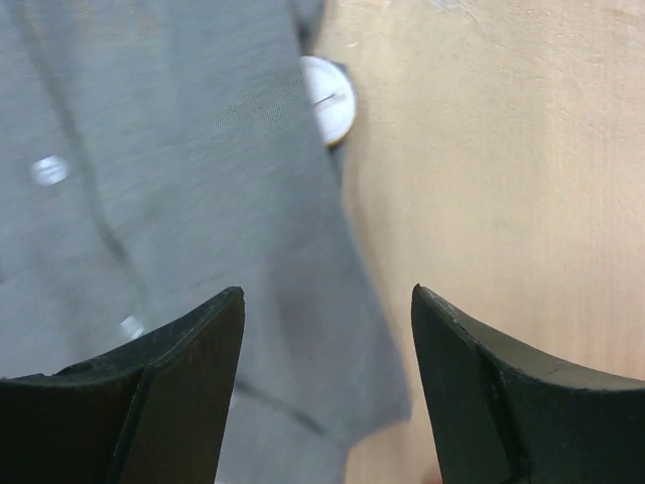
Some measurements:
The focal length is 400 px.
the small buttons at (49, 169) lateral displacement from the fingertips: Left: 136mm.
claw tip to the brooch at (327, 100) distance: 119mm.
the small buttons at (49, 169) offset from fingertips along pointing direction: 70mm.
